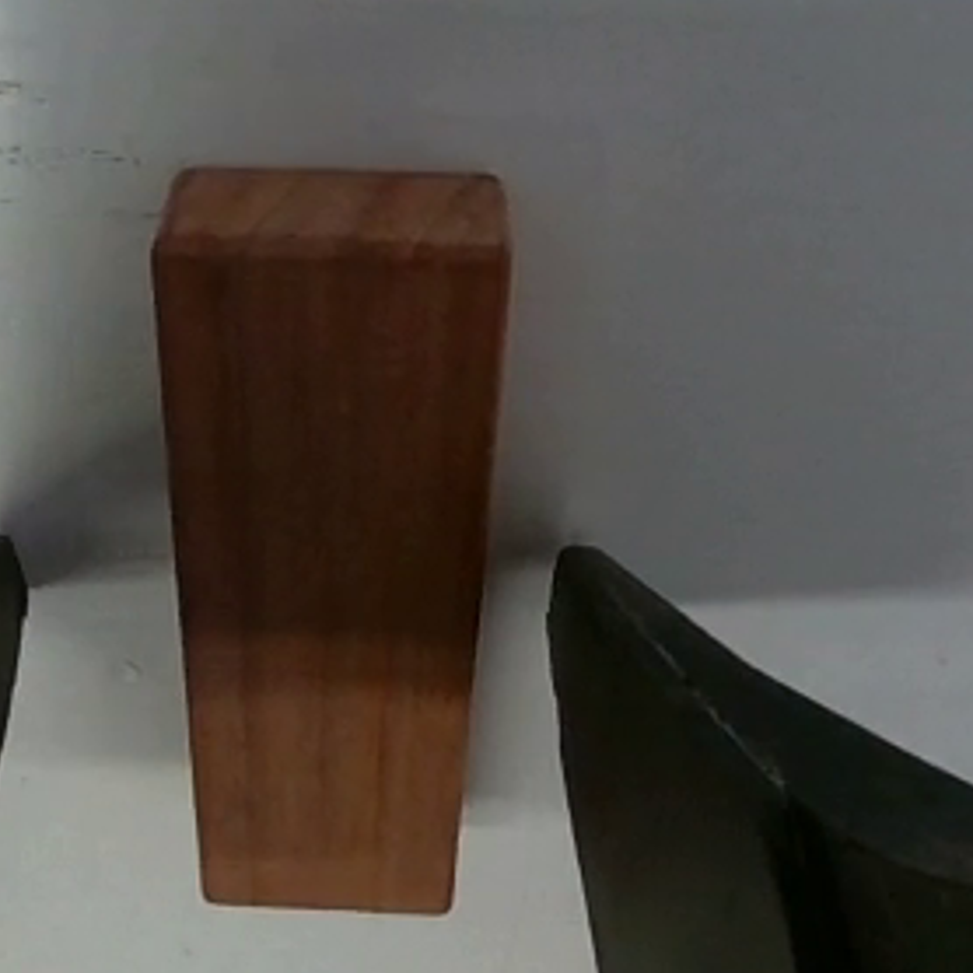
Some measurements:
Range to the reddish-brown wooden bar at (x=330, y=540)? 130mm
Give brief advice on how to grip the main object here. Grip it across its long, parallel sides.
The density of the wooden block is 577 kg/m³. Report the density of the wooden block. The wooden block has a density of 577 kg/m³.
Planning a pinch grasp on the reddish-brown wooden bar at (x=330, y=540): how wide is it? 30mm
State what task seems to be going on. The gripper seems to be lining up to grasp a wooden block.
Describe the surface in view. It is a plain, pale grey or white surface with a few small marks, partly in shadow.
